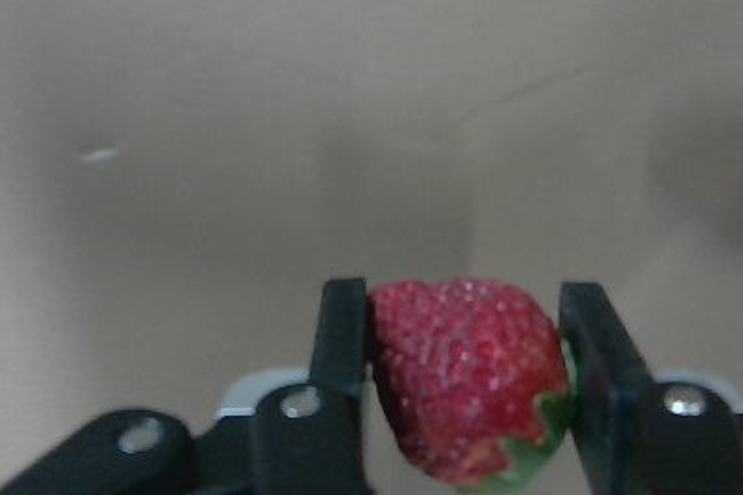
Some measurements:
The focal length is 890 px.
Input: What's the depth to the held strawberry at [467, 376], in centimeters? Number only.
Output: 13.2
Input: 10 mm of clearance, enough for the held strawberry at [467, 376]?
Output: No
